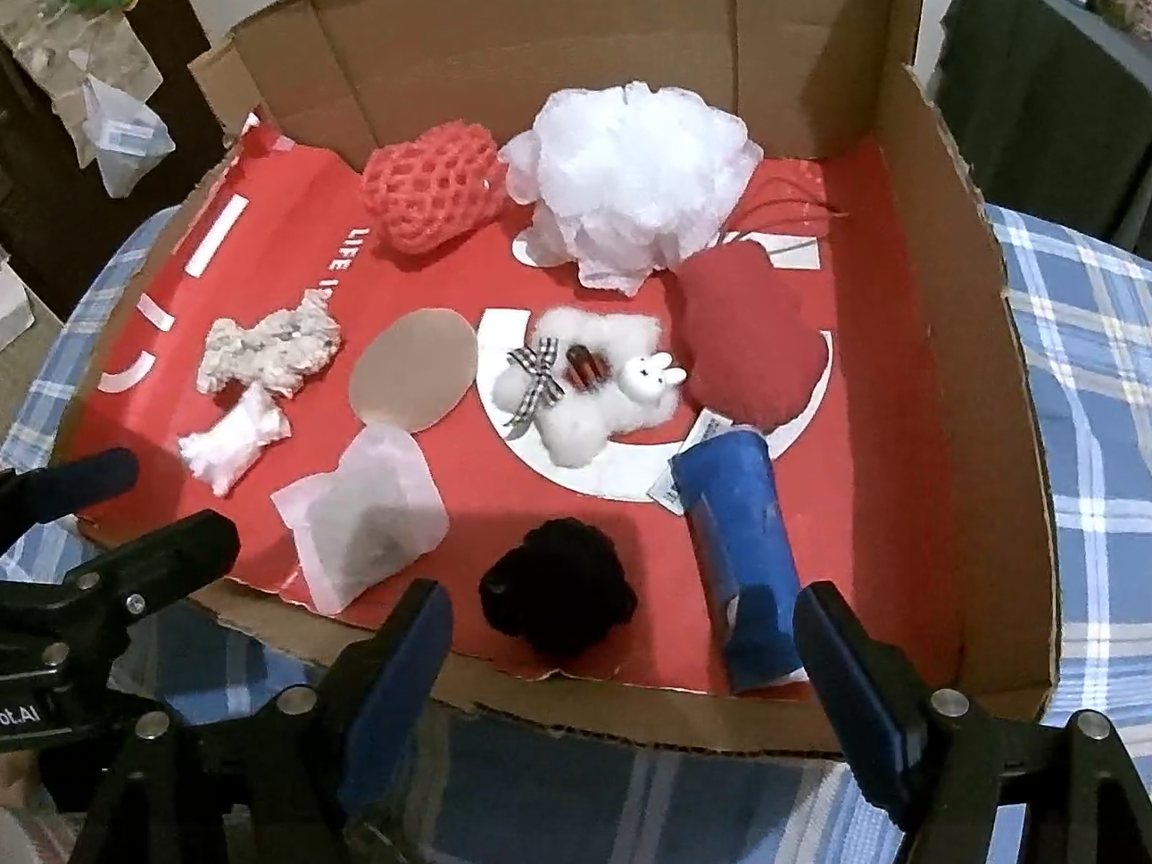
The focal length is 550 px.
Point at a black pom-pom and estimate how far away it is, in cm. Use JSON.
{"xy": [557, 593], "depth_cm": 13.8}
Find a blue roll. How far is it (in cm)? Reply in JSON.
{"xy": [725, 480], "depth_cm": 15.7}
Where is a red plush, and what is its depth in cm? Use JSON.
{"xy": [759, 359], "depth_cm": 16.4}
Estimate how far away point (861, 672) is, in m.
0.078
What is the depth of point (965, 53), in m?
0.690
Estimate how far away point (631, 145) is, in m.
0.175
